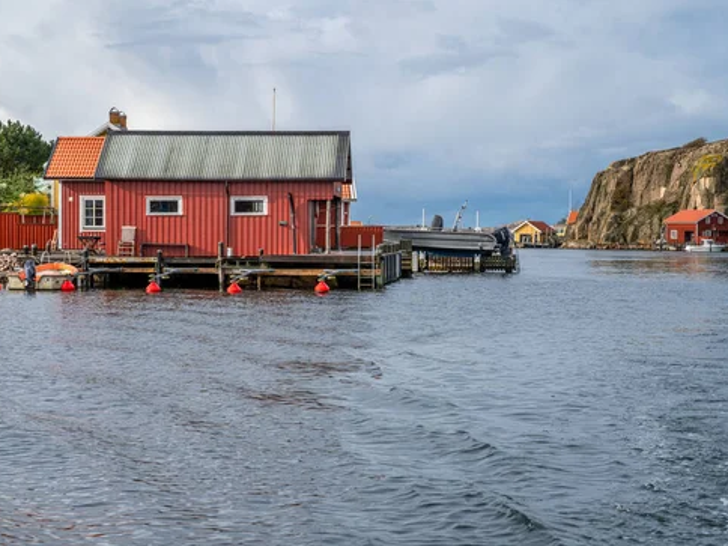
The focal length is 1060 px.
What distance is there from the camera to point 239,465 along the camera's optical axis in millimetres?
13493

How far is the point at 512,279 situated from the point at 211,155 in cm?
2864

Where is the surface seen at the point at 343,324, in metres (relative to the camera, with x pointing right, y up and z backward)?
(-0.63, -1.59, -32.93)

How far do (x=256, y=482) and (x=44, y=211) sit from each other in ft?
209

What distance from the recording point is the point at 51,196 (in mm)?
73581

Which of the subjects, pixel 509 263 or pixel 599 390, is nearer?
pixel 599 390

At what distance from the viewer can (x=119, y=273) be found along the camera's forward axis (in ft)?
164

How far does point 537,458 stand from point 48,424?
23.6ft

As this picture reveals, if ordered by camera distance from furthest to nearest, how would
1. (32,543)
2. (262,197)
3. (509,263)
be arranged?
1. (509,263)
2. (262,197)
3. (32,543)

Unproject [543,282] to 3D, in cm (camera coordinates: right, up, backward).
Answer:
(1163, -58, -6906)

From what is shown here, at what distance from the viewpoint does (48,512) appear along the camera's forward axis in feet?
37.0

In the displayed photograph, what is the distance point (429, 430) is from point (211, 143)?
120 ft

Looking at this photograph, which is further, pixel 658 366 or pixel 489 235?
pixel 489 235

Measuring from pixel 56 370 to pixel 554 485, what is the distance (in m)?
12.4

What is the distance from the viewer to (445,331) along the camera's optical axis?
106 ft

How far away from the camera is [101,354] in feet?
80.8

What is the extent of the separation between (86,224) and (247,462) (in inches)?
1539

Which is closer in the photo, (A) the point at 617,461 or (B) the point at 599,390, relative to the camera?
(A) the point at 617,461

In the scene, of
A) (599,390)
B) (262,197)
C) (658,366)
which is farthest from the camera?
(262,197)

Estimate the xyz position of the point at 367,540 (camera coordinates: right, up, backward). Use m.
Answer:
(0.04, -2.65, -10.50)

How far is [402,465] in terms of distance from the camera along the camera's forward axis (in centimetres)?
1356

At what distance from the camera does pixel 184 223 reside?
161 feet

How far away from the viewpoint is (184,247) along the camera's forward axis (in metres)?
49.0
